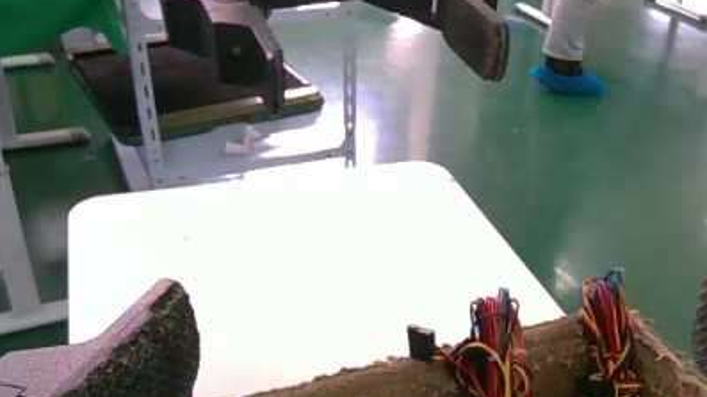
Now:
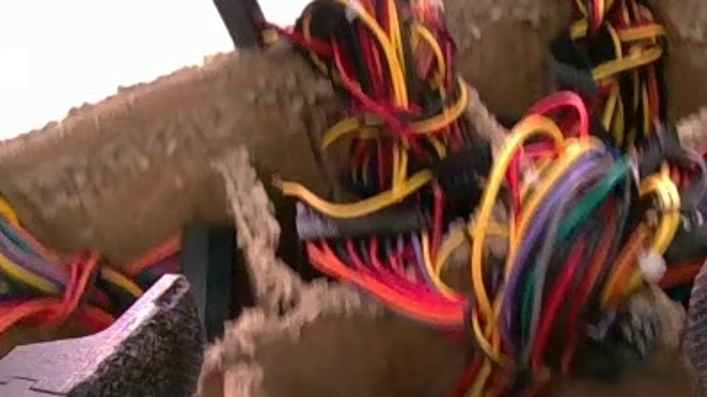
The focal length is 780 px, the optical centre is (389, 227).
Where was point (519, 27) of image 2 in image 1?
[558, 367]
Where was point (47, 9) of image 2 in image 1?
[124, 234]
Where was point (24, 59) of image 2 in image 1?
[104, 273]
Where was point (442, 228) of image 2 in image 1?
out of view
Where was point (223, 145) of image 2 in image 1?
out of view
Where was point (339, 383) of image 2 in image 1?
out of view
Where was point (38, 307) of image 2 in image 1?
out of view
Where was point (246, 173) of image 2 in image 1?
out of view
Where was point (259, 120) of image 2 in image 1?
out of view
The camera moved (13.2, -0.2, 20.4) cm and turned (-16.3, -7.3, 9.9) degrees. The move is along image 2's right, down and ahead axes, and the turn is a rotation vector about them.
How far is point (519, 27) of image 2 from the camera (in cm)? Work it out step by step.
In image 1: (558, 367)
Lens distortion: small
With the camera's turn undone = (558, 367) rotated by (16.3, 7.3, -9.9) degrees = (668, 104)
Disparity in x = 668 - 519 = 149 px
Pixels from centre = 668 - 389 = 279 px
Depth = (focal length * move right - pixels from centre * move ahead) / disparity = (780 * 13.2 - 279 * 20.4) / 149 = (10296 - 5691.6) / 149 = 4604.4 / 149 = 30.9 cm
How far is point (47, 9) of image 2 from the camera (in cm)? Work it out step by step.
In image 1: (124, 234)
Lens distortion: small
With the camera's turn undone = (124, 234) rotated by (16.3, 7.3, -9.9) degrees = (211, 49)
Disparity in x = 211 - 47 = 164 px
Pixels from centre = 211 - 389 = -178 px
Depth = (focal length * move right - pixels from centre * move ahead) / disparity = (780 * 13.2 - (-178) * 20.4) / 164 = (10296 - (-3631.2)) / 164 = 13927.2 / 164 = 84.9 cm
